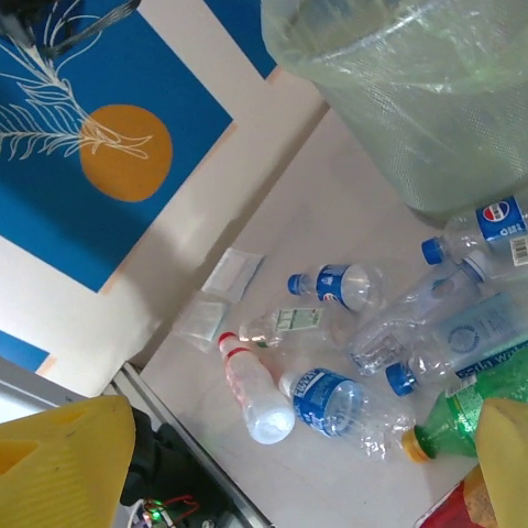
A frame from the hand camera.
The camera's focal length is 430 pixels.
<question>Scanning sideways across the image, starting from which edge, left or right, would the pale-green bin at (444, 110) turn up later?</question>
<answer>left</answer>
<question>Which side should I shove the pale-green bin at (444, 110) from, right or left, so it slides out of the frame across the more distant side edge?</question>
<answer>right</answer>
